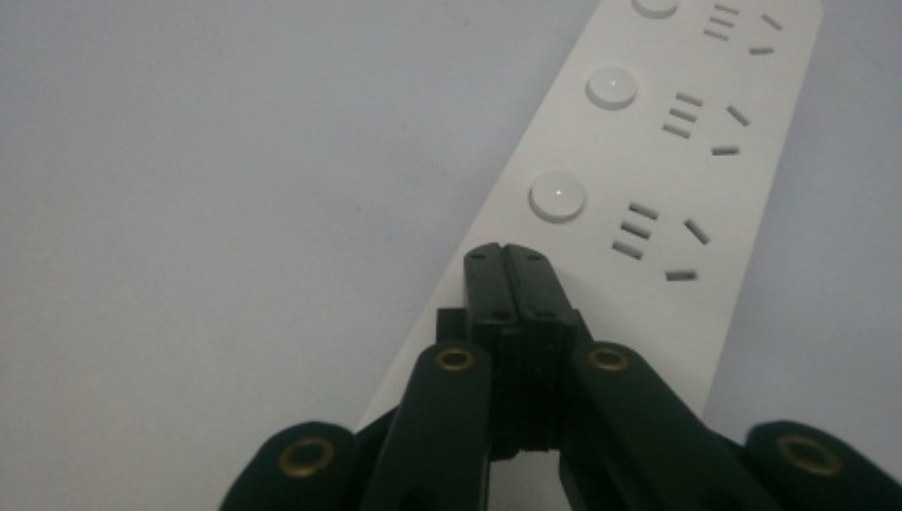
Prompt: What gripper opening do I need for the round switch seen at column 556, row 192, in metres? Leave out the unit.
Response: 0.015

